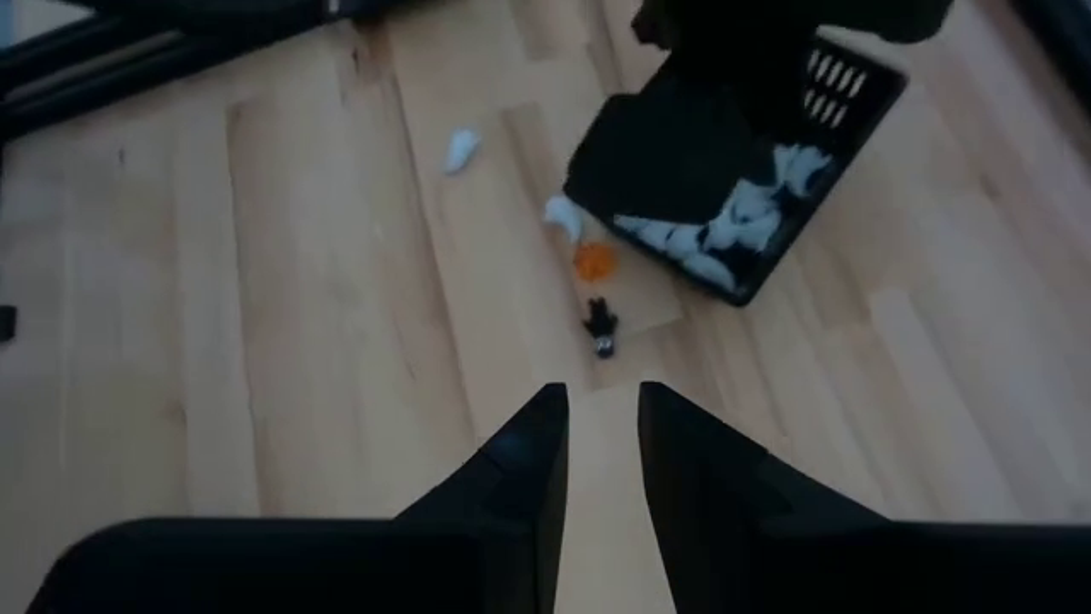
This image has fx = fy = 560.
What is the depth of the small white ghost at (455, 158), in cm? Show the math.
Actual size ≈ 3.3 cm
Edge pixels: (448, 174), (470, 130)
Size in pixels = √((470 - 448)² + (174 - 130)²) = 49 px
Depth = focal length · actual size / size in pixels = 560 · 3.3 / 49 = 37.7 cm
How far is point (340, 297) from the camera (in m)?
0.36
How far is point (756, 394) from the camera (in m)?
0.30
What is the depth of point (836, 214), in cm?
32.2
